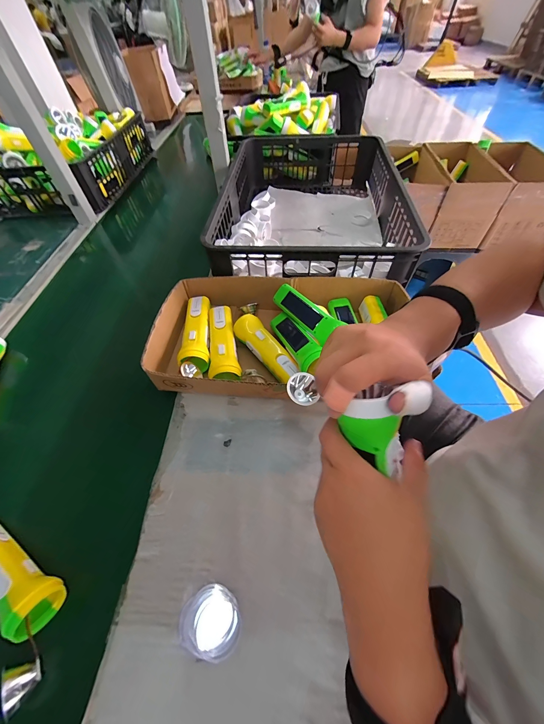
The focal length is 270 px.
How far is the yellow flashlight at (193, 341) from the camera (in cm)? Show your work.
Endpoints: (194, 297), (193, 377)
Real size ≈ 14.4 cm
Size in the image = √((194 - 193)² + (377 - 297)²) = 80 px
Depth = focal length · real size / size in the image = 270 · 14.4 / 80 = 48.6 cm
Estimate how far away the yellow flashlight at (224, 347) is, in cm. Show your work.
Endpoints: (226, 306), (224, 379)
Real size ≈ 13.0 cm
Size in the image = √((226 - 224)² + (379 - 306)²) = 73 px
Depth = focal length · real size / size in the image = 270 · 13.0 / 73 = 48.1 cm
